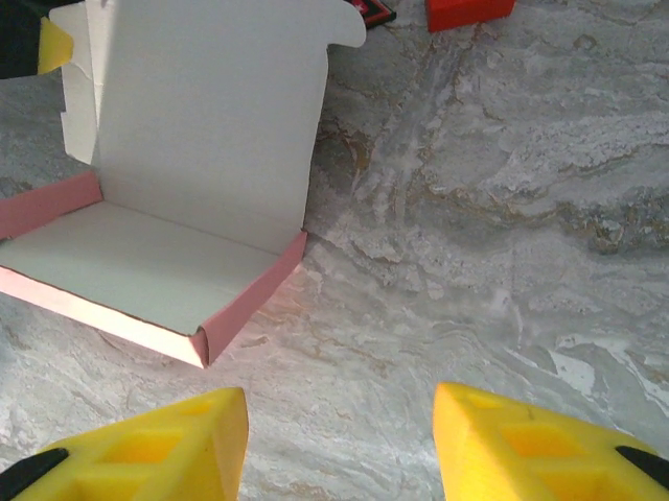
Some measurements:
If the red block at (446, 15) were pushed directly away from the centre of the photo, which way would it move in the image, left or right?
right
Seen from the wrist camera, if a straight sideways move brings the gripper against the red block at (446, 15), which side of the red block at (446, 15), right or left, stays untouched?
right
